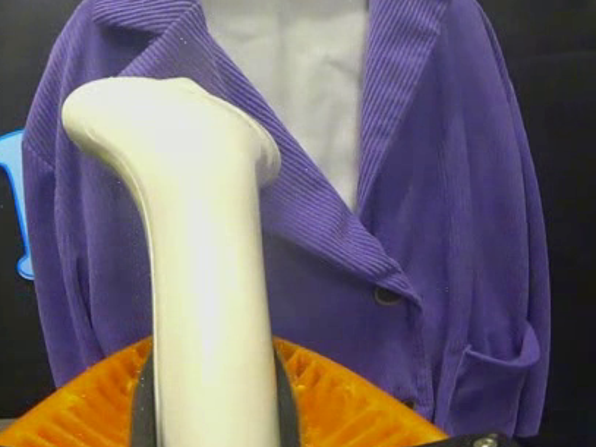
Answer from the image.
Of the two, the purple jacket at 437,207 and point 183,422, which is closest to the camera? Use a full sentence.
The nearer to the camera, of the purple jacket at 437,207 and point 183,422, is point 183,422.
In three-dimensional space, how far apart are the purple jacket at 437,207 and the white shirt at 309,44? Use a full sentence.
The distance separating the purple jacket at 437,207 and the white shirt at 309,44 is roughly 15.2 centimeters.
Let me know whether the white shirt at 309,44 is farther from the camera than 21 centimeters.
Yes
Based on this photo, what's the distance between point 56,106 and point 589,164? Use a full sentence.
As the crow flies, point 56,106 to point 589,164 is 75.8 centimeters.
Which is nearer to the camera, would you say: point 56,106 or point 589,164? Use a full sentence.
Of the two, point 56,106 and point 589,164, the one nearest the camera is point 56,106.
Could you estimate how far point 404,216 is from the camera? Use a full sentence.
From the viewpoint of this photo, point 404,216 is 31.7 centimeters away.
